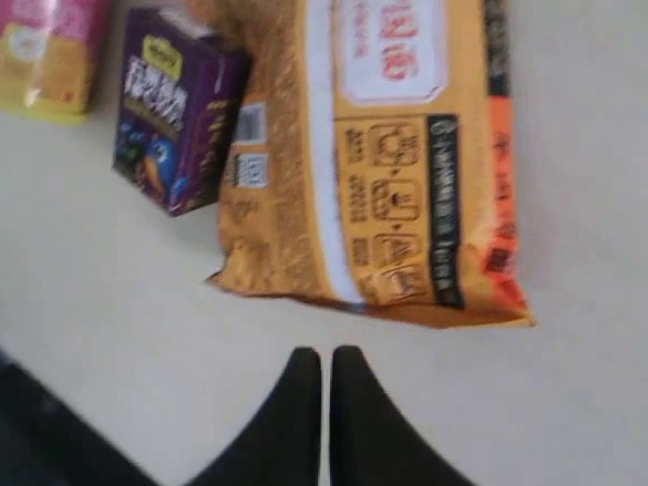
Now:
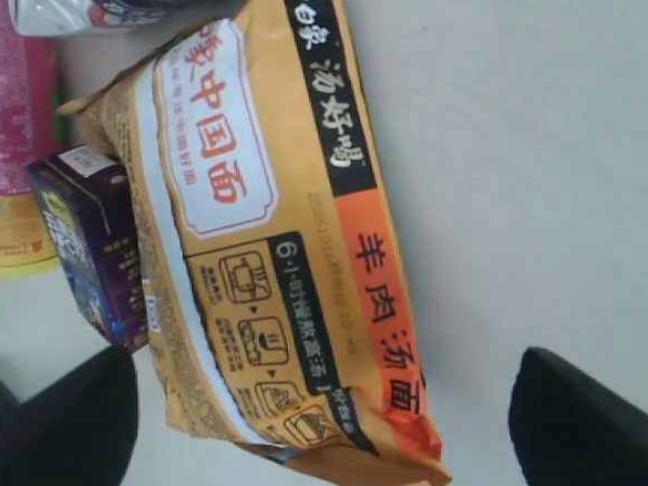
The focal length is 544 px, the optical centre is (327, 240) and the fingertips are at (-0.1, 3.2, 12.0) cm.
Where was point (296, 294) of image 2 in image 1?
[441, 165]
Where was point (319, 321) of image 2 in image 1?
[458, 188]
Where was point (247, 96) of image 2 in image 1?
out of view
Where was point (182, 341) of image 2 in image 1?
[300, 193]
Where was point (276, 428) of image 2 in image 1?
[372, 279]
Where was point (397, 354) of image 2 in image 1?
[506, 228]
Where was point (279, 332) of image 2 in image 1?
[415, 194]
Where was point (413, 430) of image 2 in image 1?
[504, 288]
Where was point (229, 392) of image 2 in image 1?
[342, 241]
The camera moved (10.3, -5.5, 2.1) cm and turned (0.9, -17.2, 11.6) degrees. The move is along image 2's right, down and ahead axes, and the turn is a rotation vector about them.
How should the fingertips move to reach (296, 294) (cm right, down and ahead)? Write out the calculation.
Same point in image 1: (441, 165)
Lens distortion: small
Without the rotation = (441, 165) rotated by (-0.9, 17.2, -11.6) degrees = (607, 124)
Disparity in x = 607 - 296 = 311 px
Pixels from centre = 607 - 327 = 280 px
Depth = (focal length * move right - pixels from centre * move ahead) / disparity = (544 * 10.3 - 280 * 2.1) / 311 = (5603.2 - 588) / 311 = 5015.2 / 311 = 16.1 cm
Right of the camera = (x - centre x) * depth / focal length = (296 - 327) * 16.1 / 544 = -0.9 cm
Down from the camera = (y - centre y) * depth / focal length = (294 - 240) * 16.1 / 544 = 1.6 cm
Offset = (right, down, depth) - fingertips = (-0.9, 1.6, 16.1) - (-0.1, 3.2, 12.0) = (-0.8, -1.6, 4.1) cm
Would the fingertips close on that exact spot? no
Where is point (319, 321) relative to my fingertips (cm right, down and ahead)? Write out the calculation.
Same point in image 1: (458, 188)
Lens distortion: small
Without the rotation = (458, 188) rotated by (-0.9, 17.2, -11.6) degrees = (634, 144)
Disparity in x = 634 - 319 = 315 px
Pixels from centre = 634 - 327 = 307 px
Depth = (focal length * move right - pixels from centre * move ahead) / disparity = (544 * 10.3 - 307 * 2.1) / 315 = (5603.2 - 644.7) / 315 = 4958.5 / 315 = 15.7 cm
Right of the camera = (x - centre x) * depth / focal length = (319 - 327) * 15.7 / 544 = -0.2 cm
Down from the camera = (y - centre y) * depth / focal length = (321 - 240) * 15.7 / 544 = 2.3 cm
Offset = (right, down, depth) - fingertips = (-0.2, 2.3, 15.7) - (-0.1, 3.2, 12.0) = (-0.1, -0.9, 3.7) cm
Would the fingertips close on that exact spot? no
